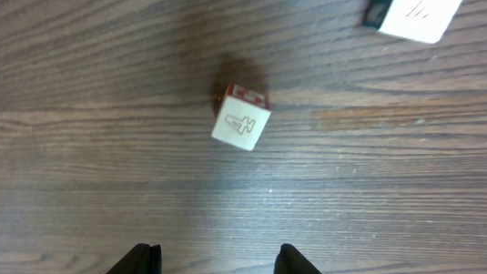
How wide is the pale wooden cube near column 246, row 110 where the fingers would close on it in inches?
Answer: Around 1.1 inches.
